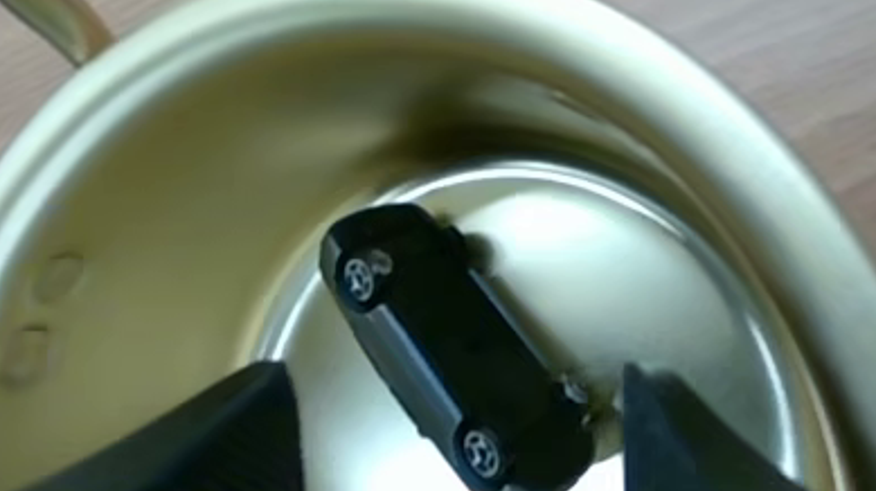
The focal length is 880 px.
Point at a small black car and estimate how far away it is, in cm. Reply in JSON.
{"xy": [451, 354], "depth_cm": 15.2}
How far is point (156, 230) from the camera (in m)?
0.15
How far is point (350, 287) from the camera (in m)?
0.15
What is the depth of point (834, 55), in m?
0.17
